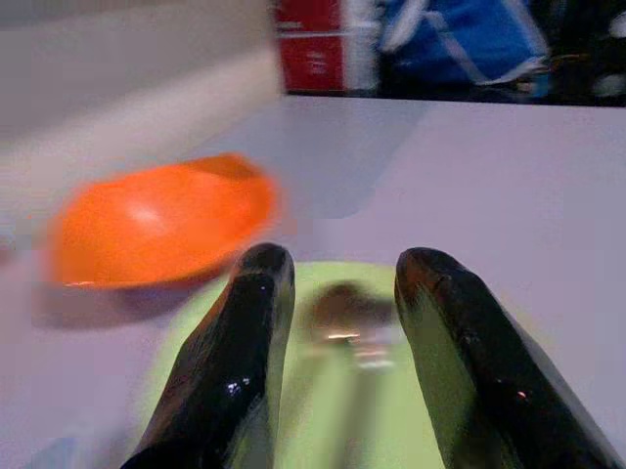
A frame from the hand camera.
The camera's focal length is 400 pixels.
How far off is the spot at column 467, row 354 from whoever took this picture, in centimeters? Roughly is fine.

6 cm

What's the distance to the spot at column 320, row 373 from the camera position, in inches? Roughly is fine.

9 in

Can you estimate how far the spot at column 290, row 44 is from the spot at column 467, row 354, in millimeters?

831 mm

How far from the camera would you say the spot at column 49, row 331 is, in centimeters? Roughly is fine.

29 cm

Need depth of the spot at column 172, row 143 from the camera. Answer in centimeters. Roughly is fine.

58 cm

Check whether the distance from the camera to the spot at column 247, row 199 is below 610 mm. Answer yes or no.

yes

